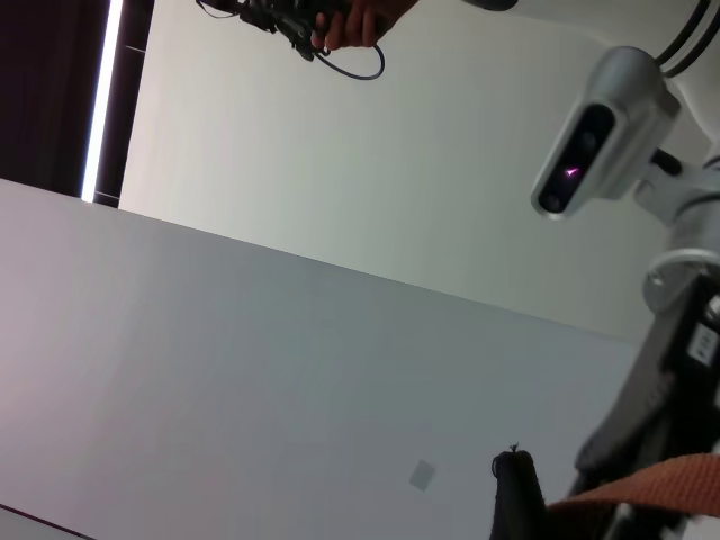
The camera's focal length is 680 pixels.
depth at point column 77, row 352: 81.9 centimetres
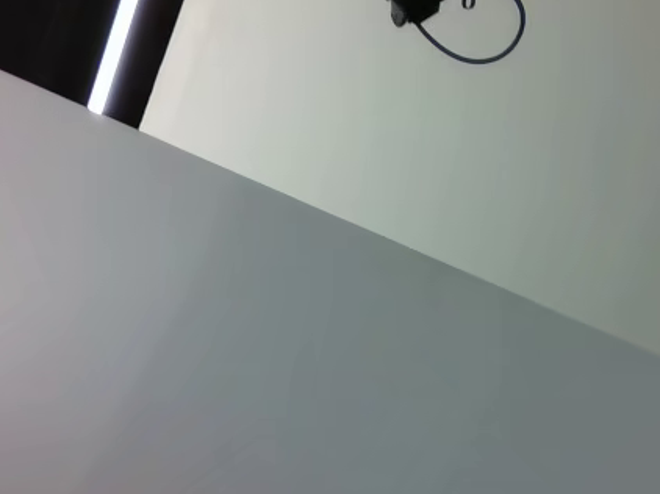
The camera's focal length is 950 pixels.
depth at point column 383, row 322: 80.6 centimetres
